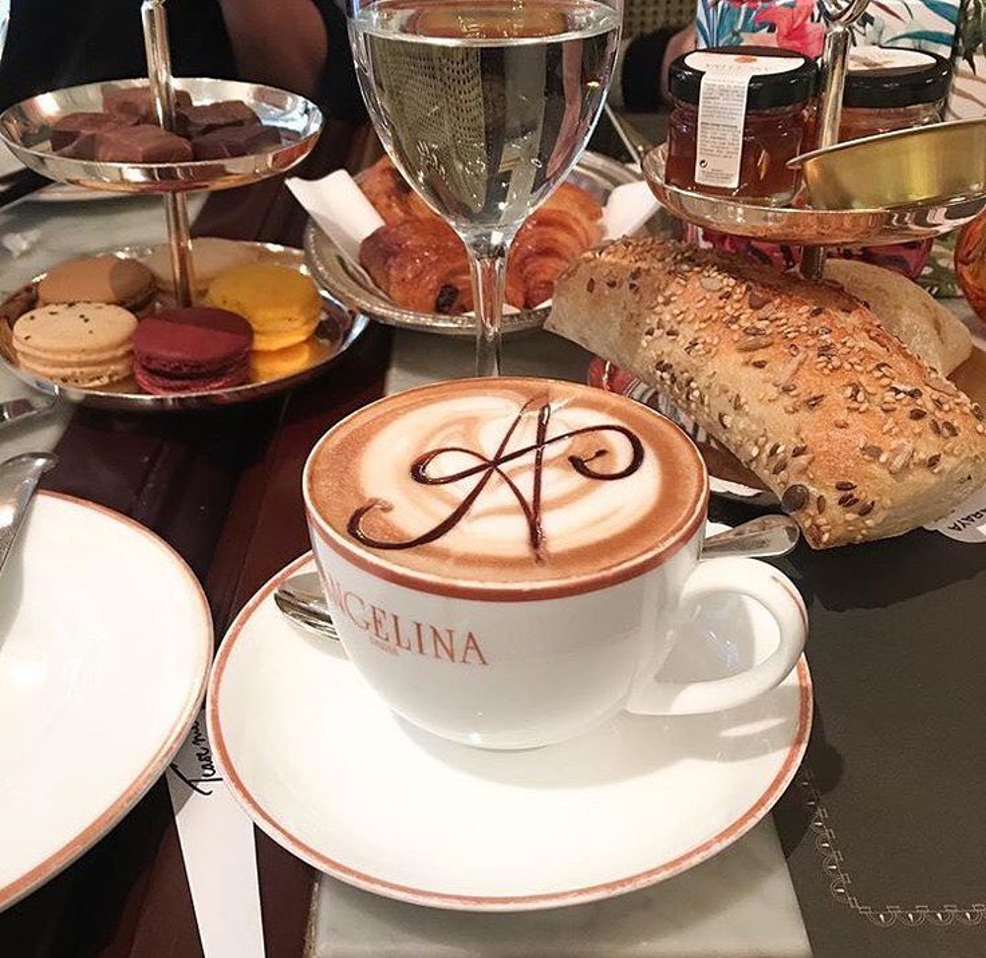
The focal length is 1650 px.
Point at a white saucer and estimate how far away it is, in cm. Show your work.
Pixel: (490, 797)
Edges: (217, 755), (780, 792)
Size in the image = √((780 − 217)² + (792 − 755)²) = 564 px
Actual size ≈ 14.0 cm
Distance = focal length × actual size ÷ size in the image = 1650 × 14.0 ÷ 564 = 41.0 cm
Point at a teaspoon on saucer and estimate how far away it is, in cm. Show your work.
Pixel: (716, 547)
Edges: (277, 607), (800, 531)
Size in the image = √((800 − 277)² + (607 − 531)²) = 528 px
Actual size ≈ 14.5 cm
Distance = focal length × actual size ÷ size in the image = 1650 × 14.5 ÷ 528 = 45.3 cm
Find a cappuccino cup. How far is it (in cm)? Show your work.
Pixel: (524, 559)
Edges: (303, 487), (801, 647)
Size in the image = √((801 − 303)² + (647 − 487)²) = 523 px
Actual size ≈ 12.8 cm
Distance = focal length × actual size ÷ size in the image = 1650 × 12.8 ÷ 523 = 40.4 cm
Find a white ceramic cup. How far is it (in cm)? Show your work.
Pixel: (540, 641)
Edges: (339, 633), (801, 645)
Size in the image = √((801 − 339)² + (645 − 633)²) = 462 px
Actual size ≈ 11.2 cm
Distance = focal length × actual size ÷ size in the image = 1650 × 11.2 ÷ 462 = 40.0 cm
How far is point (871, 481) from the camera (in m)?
0.499
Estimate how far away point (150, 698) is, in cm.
43.6
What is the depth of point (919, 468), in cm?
49.9
